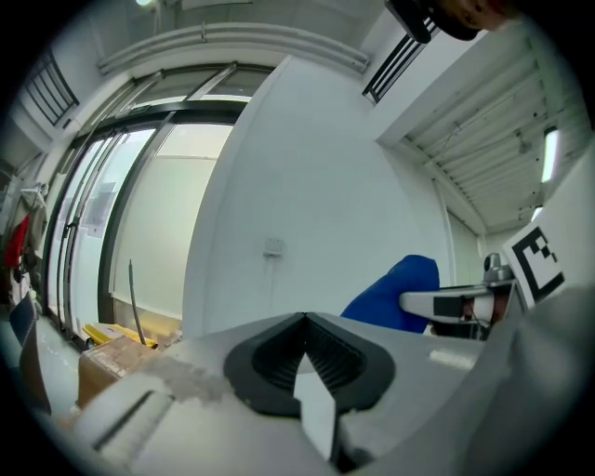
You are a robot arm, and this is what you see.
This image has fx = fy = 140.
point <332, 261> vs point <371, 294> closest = point <371, 294>
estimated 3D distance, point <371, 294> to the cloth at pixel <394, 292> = 30 millimetres
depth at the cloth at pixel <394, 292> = 153 millimetres
